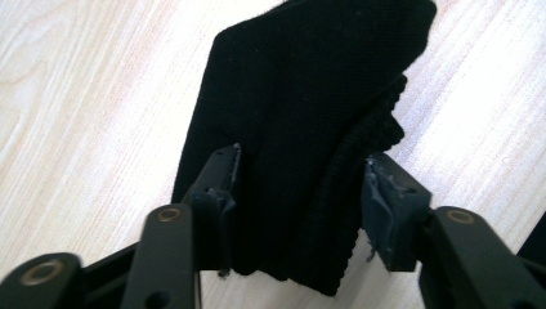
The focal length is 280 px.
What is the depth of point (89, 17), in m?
0.15
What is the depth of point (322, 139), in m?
0.09
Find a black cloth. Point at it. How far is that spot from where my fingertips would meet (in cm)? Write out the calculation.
Where the fingertips would meet: pixel (296, 173), depth ≈ 11.4 cm
Black cloth: pixel (304, 80), depth ≈ 9.4 cm
Ahead = object depth - fingertip depth = 9.4 - 11.4 = -2.0 cm
Right of the fingertips ≈ 0.1 cm
Down from the fingertips ≈ -3.2 cm
Straight-line distance = √(ahead² + right² + down²) = √((-2.0)² + 0.1² + (-3.2)²) = 3.8 cm
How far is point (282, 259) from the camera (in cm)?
10.1
